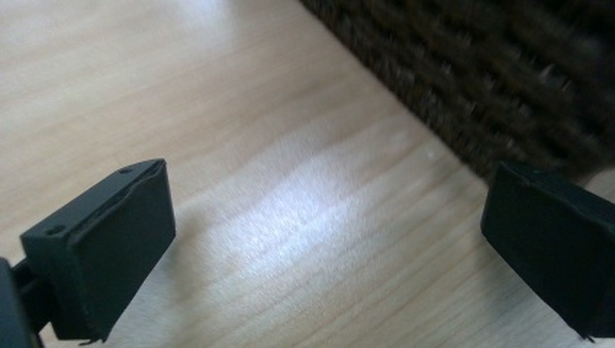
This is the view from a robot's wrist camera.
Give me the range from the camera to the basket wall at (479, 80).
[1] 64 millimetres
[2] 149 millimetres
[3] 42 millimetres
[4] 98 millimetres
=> 4
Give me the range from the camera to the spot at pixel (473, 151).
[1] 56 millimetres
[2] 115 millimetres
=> 2
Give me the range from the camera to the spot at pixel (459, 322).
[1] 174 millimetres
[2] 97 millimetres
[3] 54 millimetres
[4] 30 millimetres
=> 2
